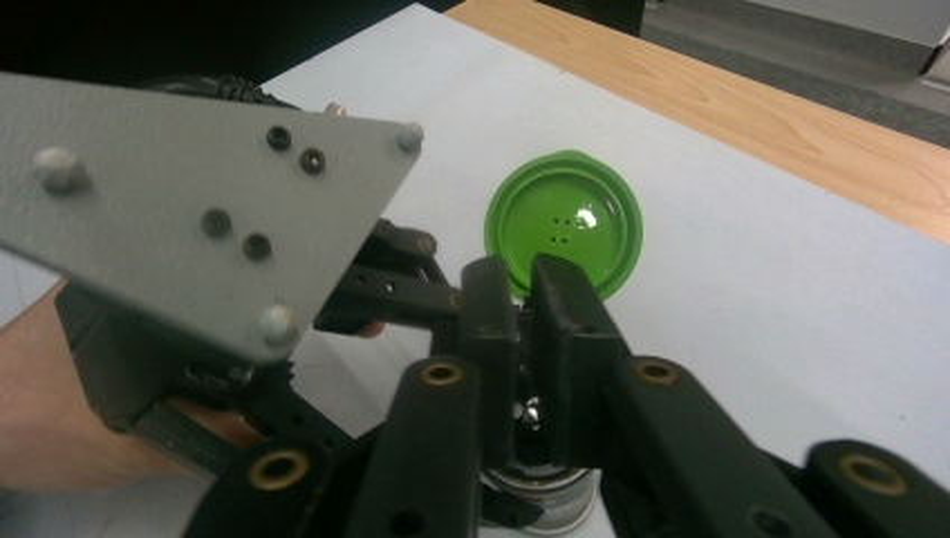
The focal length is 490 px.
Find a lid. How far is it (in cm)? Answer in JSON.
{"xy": [563, 209], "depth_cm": 12.7}
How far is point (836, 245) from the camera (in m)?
0.240
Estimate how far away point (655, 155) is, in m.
0.296
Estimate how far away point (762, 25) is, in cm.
136.5
